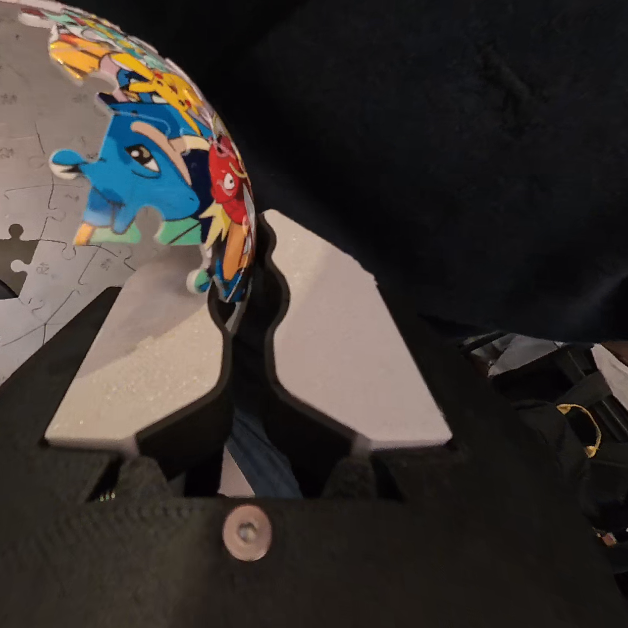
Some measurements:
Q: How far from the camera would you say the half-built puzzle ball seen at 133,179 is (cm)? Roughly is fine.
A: 7 centimeters.
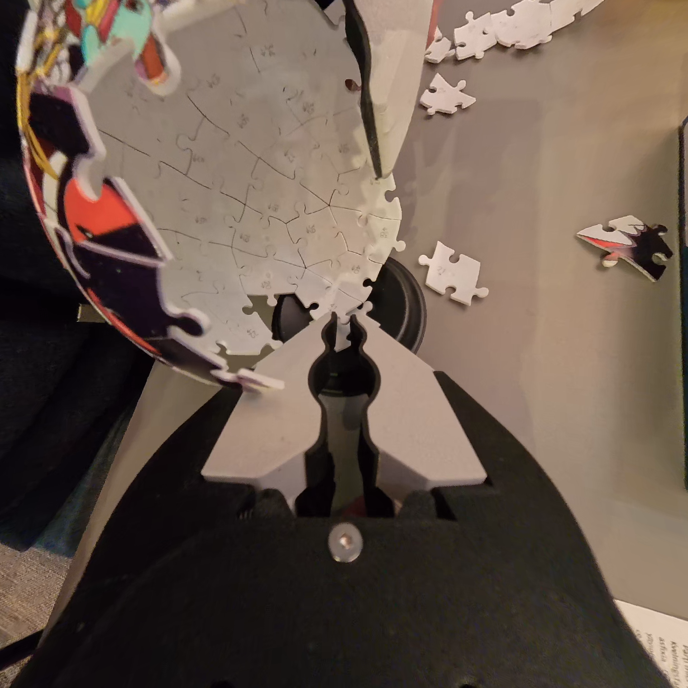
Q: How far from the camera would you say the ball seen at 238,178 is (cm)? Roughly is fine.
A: 11 centimeters.
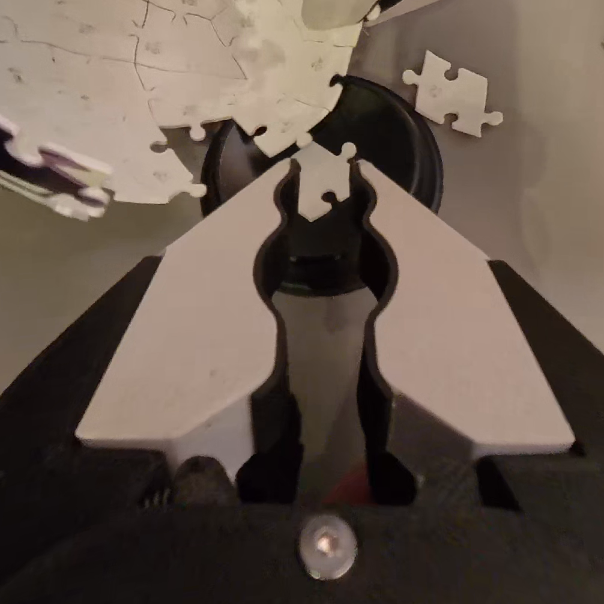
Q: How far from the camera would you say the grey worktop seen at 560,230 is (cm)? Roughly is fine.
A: 16 centimeters.
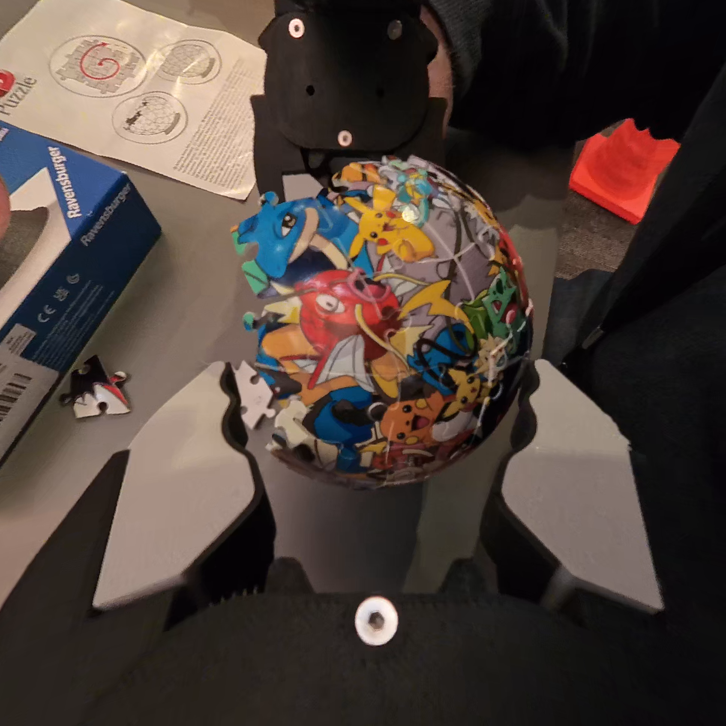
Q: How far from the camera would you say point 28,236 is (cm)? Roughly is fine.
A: 18 centimeters.
